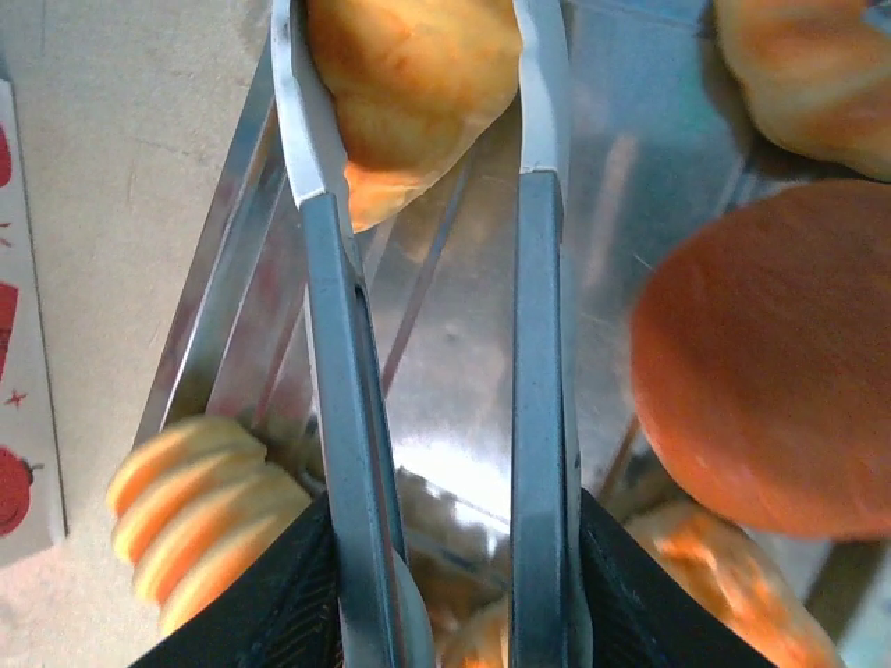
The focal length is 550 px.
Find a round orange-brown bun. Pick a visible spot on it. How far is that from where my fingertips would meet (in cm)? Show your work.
Where the fingertips would meet: at (454, 516), depth ≈ 9.6 cm
Round orange-brown bun: at (766, 376), depth ≈ 12.7 cm
Ahead = object depth − fingertip depth = 12.7 − 9.6 = 3.1 cm
Right of the fingertips ≈ 7.4 cm
Down from the fingertips ≈ -2.2 cm
Total distance = √(ahead² + right² + down²) = √(3.1² + 7.4² + (-2.2)²) = 8.3 cm
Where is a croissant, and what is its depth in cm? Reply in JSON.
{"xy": [404, 98], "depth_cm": 12.3}
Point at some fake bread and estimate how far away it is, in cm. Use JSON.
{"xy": [808, 71], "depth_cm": 14.5}
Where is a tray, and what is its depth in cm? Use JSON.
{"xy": [620, 195], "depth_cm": 18.2}
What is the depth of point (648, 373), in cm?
15.0
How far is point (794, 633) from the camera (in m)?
0.136
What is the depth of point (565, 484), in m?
0.077
